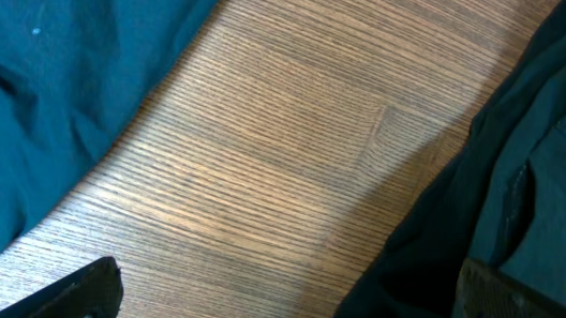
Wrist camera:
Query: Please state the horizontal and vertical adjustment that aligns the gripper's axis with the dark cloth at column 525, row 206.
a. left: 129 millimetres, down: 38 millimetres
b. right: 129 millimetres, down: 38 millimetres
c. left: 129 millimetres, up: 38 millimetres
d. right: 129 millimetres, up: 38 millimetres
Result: b
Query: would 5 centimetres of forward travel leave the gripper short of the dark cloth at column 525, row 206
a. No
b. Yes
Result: b
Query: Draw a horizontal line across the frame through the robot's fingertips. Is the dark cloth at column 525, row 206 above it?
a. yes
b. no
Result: a
